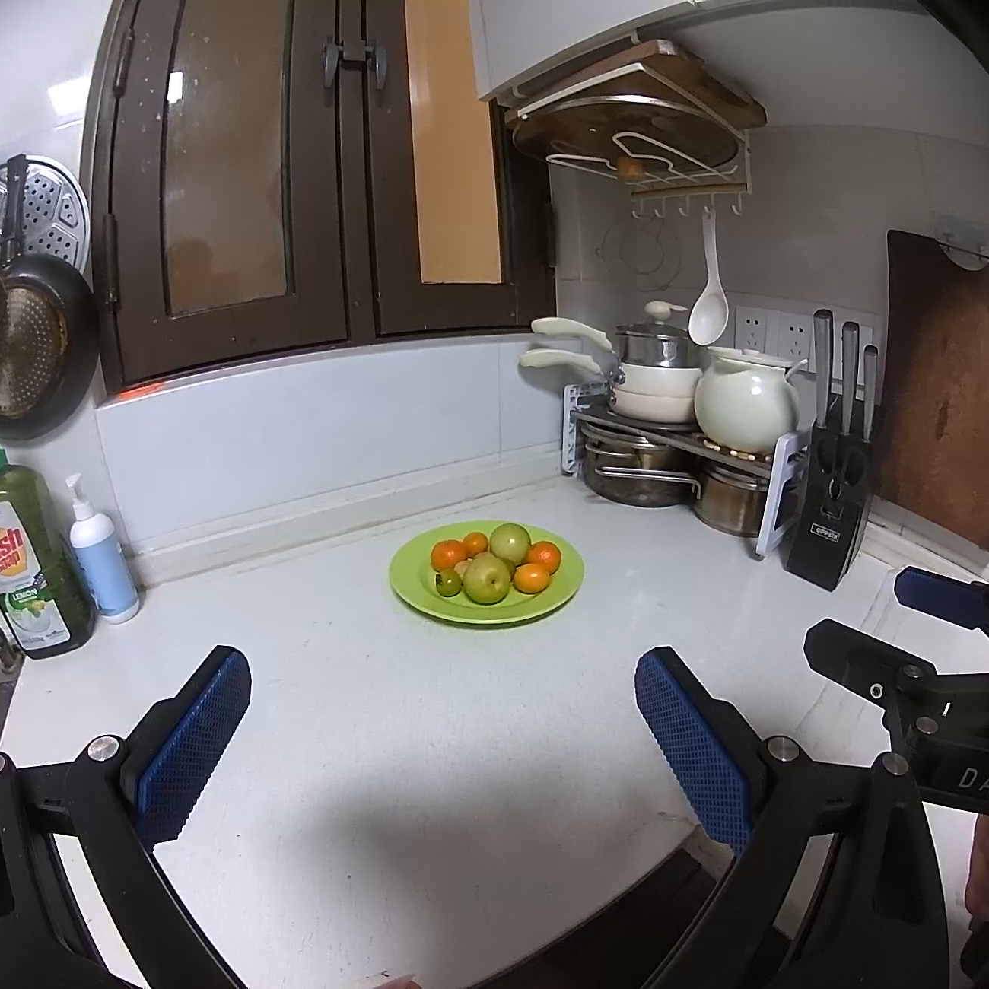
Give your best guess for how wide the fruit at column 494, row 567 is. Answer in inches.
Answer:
approximately 1.9 in
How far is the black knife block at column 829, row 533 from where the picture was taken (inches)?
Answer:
approximately 17.0 in
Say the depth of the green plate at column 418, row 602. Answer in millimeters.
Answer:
approximately 476 mm
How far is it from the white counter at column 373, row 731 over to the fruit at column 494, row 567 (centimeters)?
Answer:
approximately 20.8 cm
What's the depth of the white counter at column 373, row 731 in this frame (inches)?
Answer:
approximately 13.5 in
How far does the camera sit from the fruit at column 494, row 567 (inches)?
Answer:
approximately 18.7 in
